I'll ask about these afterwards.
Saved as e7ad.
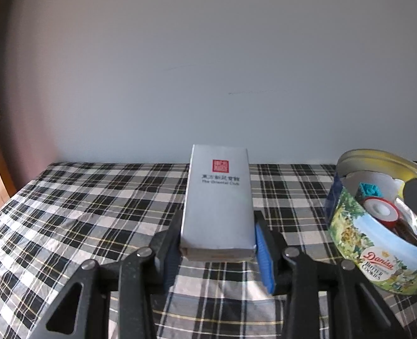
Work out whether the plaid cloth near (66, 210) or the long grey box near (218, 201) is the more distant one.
the plaid cloth

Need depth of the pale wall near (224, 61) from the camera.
29.4 centimetres

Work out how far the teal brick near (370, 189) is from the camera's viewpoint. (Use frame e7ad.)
19.0 centimetres

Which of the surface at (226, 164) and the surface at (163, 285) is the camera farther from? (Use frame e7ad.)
the surface at (226, 164)

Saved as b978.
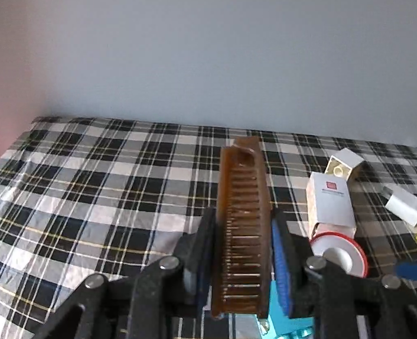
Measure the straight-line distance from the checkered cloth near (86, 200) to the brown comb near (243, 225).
18.1 centimetres

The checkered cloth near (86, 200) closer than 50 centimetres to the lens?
yes

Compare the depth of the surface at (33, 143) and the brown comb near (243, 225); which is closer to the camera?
the brown comb near (243, 225)

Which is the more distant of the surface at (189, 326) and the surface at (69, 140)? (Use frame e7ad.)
the surface at (69, 140)

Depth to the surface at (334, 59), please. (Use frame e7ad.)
25.5 centimetres

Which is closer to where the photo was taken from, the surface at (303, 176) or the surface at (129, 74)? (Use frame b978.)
the surface at (303, 176)

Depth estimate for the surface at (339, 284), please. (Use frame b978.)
6.8 centimetres

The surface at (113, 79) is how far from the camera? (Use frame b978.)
32.6 centimetres

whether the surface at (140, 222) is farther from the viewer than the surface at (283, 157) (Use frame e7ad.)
no

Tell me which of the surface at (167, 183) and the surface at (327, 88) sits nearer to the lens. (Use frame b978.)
the surface at (167, 183)

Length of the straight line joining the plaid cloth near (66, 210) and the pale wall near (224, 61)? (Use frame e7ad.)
36.9 centimetres

